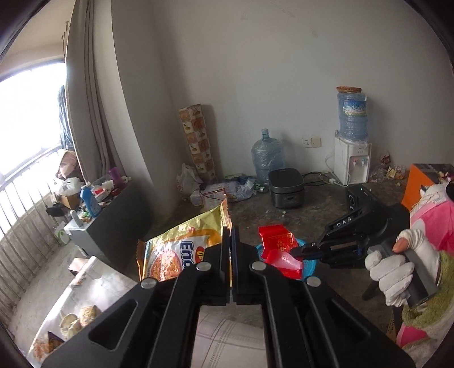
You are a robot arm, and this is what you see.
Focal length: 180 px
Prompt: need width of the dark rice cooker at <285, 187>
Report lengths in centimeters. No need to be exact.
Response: 23

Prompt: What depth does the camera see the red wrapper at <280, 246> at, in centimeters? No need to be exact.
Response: 24

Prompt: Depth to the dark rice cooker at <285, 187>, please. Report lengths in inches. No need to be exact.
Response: 42

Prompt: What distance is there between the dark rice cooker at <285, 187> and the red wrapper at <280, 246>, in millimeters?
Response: 874

